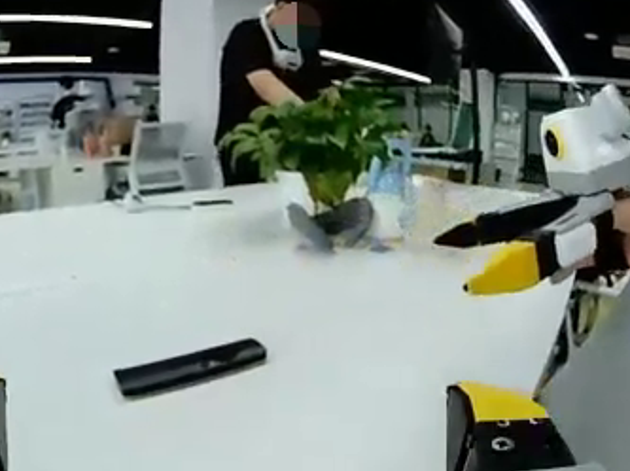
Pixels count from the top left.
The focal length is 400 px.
Query: What depth would a depth sensor at the camera report for the point at x=515, y=97? (in metres)
Result: 5.376 meters
Query: Is the point at x=263, y=84 further back in the scene than the point at x=59, y=367?
Result: yes
Query: Is it the case that the point at x=349, y=303 lies farther from the camera than the point at x=309, y=135?
Result: no
Query: Would you say the point at x=29, y=224 sits under 0.5 meters away from the camera?
Result: no
Query: how far is it the point at x=59, y=367 to the point at x=349, y=303
(in metres)
Result: 0.367 meters
Query: What is the Euclidean distance between the point at x=309, y=135 and the point at x=29, y=224? (in metres)
Result: 0.696 meters
